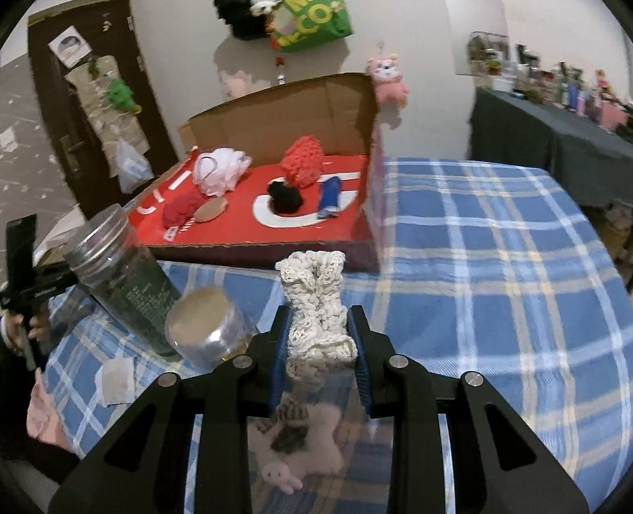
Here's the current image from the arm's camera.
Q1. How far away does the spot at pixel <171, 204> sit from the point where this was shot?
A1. That's 0.33 metres.

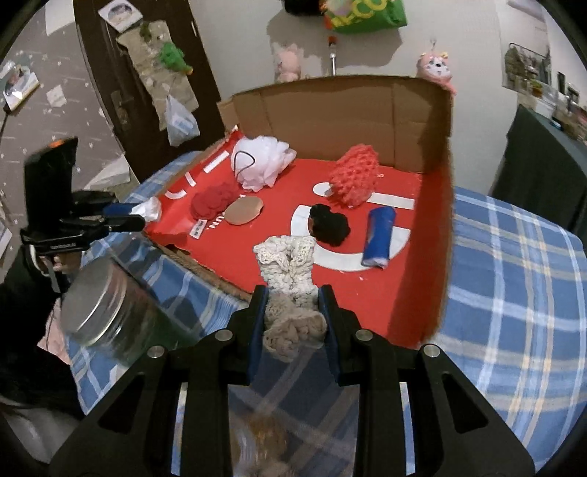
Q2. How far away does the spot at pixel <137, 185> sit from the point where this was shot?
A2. That's 1.05 metres.

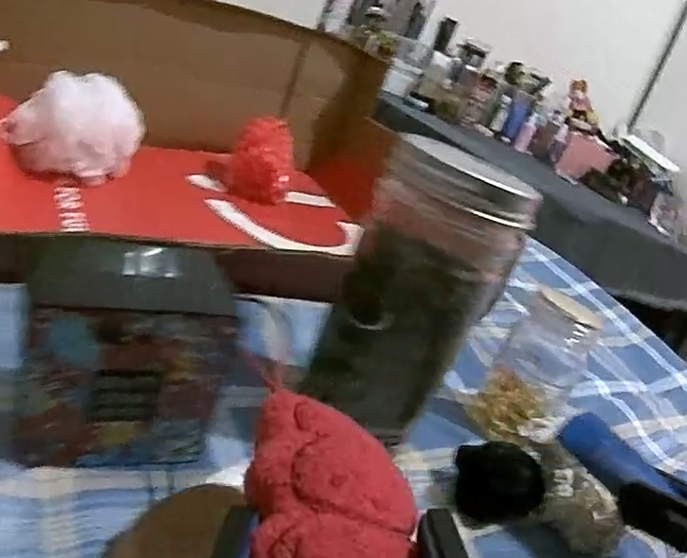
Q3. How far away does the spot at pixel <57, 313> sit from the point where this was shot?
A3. That's 0.15 metres.

